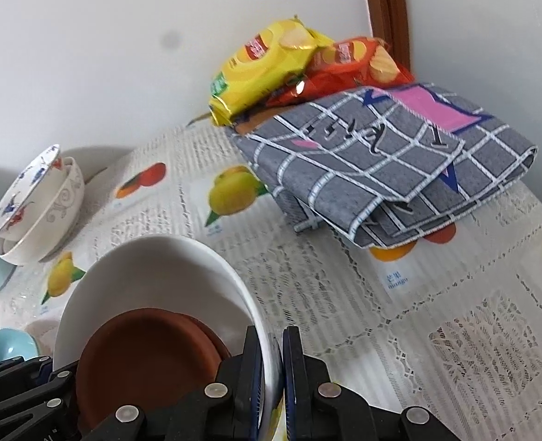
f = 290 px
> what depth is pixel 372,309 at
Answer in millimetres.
186
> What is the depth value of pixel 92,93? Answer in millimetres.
369
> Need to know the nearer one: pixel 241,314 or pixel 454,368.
pixel 241,314
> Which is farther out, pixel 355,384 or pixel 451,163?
pixel 451,163
